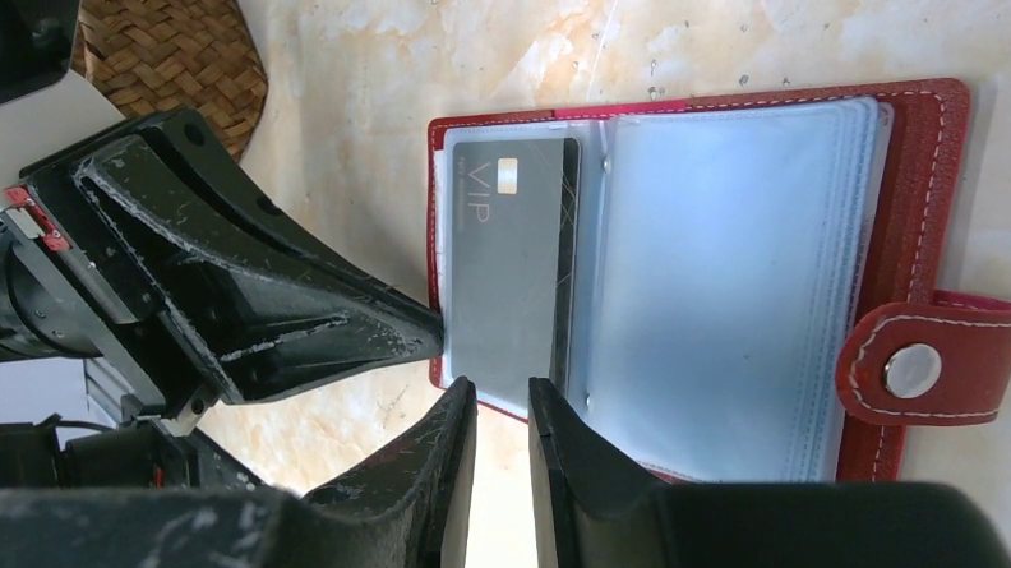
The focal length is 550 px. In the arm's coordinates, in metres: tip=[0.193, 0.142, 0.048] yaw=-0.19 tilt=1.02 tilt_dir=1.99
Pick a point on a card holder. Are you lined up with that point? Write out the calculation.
Card holder: pixel (966, 326)
Going straight down, the gripper lands at: (567, 371)
Offset right in the image ≈ 0.095 m
Offset up in the image ≈ 0.022 m
Image right, in the arm's axes = (cos(yaw), sin(yaw)) = (cos(-0.19), sin(-0.19)) = (0.982, -0.189)
Image up, in the arm's axes = (-sin(yaw), cos(yaw)) = (0.189, 0.982)
Move = offset right · image right + offset up · image up = 0.095 · (0.982, -0.189) + 0.022 · (0.189, 0.982) = (0.097, 0.004) m
Goal = tip + move = (0.193, 0.142) + (0.097, 0.004) = (0.290, 0.146) m
Length of the move = √(0.097² + 0.004²) = 0.097 m
Lined up (within 0.02 m)? 0.097 ≥ 0.02, so no
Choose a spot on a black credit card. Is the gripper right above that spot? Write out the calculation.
Black credit card: pixel (512, 175)
Going straight down, the gripper lands at: (567, 371)
Offset right in the image ≈ -0.020 m
Offset up in the image ≈ 0.059 m
Image right, in the arm's axes = (cos(yaw), sin(yaw)) = (cos(-0.19), sin(-0.19)) = (0.982, -0.189)
Image up, in the arm's axes = (-sin(yaw), cos(yaw)) = (0.189, 0.982)
Move = offset right · image right + offset up · image up = -0.020 · (0.982, -0.189) + 0.059 · (0.189, 0.982) = (-0.008, 0.062) m
Goal = tip + move = (0.193, 0.142) + (-0.008, 0.062) = (0.185, 0.204) m
Length of the move = √((-0.008)² + 0.062²) = 0.063 m
Lined up (within 0.02 m)? 0.063 ≥ 0.02, so no
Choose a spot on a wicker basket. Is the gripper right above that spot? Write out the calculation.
Wicker basket: pixel (166, 56)
Going straight down, the gripper lands at: (567, 371)
Offset right in the image ≈ -0.207 m
Offset up in the image ≈ 0.129 m
Image right, in the arm's axes = (cos(yaw), sin(yaw)) = (cos(-0.19), sin(-0.19)) = (0.982, -0.189)
Image up, in the arm's axes = (-sin(yaw), cos(yaw)) = (0.189, 0.982)
Move = offset right · image right + offset up · image up = -0.207 · (0.982, -0.189) + 0.129 · (0.189, 0.982) = (-0.179, 0.166) m
Goal = tip + move = (0.193, 0.142) + (-0.179, 0.166) = (0.014, 0.308) m
Length of the move = √((-0.179)² + 0.166²) = 0.244 m
Lined up (within 0.02 m)? 0.244 ≥ 0.02, so no
